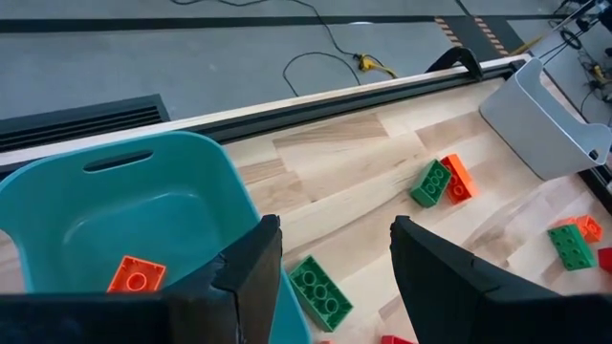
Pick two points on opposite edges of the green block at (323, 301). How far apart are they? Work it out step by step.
Actual span ≈ 6.4 cm
Opposite edges: (295, 267), (340, 322)
Apparent span = √((340 - 295)² + (322 - 267)²) = 71 px
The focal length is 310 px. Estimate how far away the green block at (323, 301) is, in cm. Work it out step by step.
Depth = focal length · actual span / apparent span = 310 · 6.4 / 71 = 27.9 cm
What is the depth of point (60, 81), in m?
1.154
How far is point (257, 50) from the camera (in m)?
1.596
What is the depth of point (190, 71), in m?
1.388
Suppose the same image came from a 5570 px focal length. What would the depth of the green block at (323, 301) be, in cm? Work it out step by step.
Depth = focal length · actual span / apparent span = 5570 · 6.4 / 71 = 502.1 cm
